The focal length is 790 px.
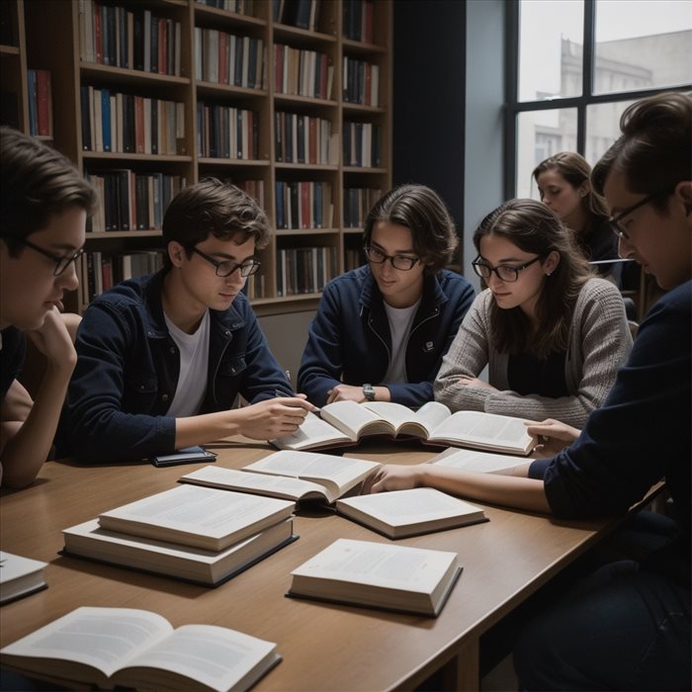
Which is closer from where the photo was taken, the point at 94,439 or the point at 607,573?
the point at 607,573

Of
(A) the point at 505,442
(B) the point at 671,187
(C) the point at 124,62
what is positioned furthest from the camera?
(C) the point at 124,62

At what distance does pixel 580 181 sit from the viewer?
3.86m

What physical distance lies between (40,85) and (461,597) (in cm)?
304

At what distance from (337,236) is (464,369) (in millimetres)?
2587

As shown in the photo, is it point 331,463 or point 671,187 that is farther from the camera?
point 331,463

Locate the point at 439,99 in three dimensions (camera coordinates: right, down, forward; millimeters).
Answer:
(565, -1491, 4793)

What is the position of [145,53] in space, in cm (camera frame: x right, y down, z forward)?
(-93, -136, 368)

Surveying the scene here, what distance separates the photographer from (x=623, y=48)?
4.54 m

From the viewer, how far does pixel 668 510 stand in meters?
2.12

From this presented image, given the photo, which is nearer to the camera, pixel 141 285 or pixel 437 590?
pixel 437 590

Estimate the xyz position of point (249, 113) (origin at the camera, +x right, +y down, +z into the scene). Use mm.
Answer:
(-513, -1239, 4219)

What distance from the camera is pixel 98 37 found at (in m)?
3.49

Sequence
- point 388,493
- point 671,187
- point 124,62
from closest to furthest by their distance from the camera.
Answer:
point 671,187
point 388,493
point 124,62

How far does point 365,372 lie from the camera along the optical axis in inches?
102

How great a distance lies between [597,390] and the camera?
6.43 ft

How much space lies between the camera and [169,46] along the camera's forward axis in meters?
3.80

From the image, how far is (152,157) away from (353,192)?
144cm

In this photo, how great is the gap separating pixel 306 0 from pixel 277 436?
3.26 meters

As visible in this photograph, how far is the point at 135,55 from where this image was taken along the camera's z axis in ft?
12.0

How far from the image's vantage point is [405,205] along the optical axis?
2.44 m

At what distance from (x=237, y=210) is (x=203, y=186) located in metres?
0.13

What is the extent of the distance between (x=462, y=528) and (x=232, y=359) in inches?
38.9
